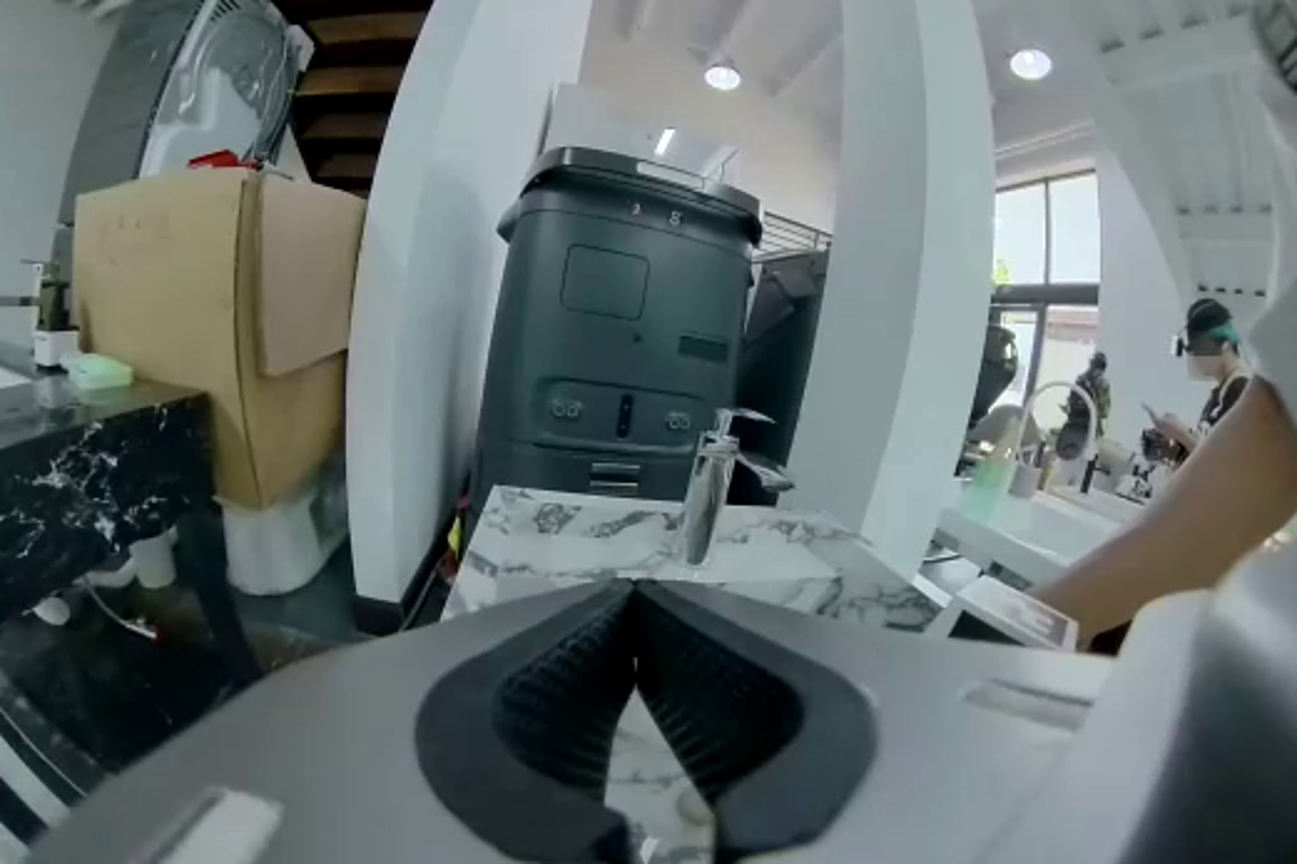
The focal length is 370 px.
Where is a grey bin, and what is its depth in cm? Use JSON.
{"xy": [628, 349], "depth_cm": 72.0}
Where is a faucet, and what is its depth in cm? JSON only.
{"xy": [715, 491], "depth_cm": 37.5}
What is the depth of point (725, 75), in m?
4.099
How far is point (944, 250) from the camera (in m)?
0.468
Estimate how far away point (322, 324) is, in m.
0.472
